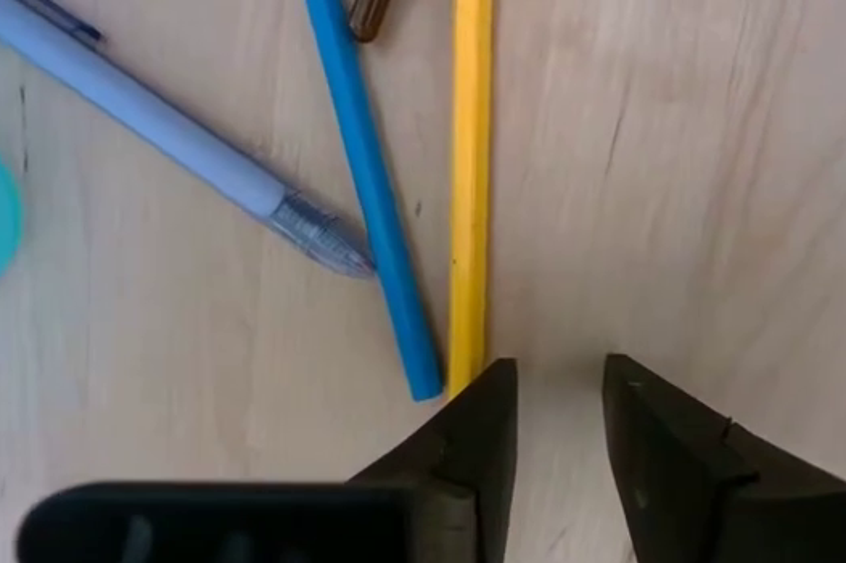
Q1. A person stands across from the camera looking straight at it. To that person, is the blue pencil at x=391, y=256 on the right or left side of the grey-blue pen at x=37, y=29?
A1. Left

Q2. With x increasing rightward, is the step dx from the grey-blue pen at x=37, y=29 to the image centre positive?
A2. Yes

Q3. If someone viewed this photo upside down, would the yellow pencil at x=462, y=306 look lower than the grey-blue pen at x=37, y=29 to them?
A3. No

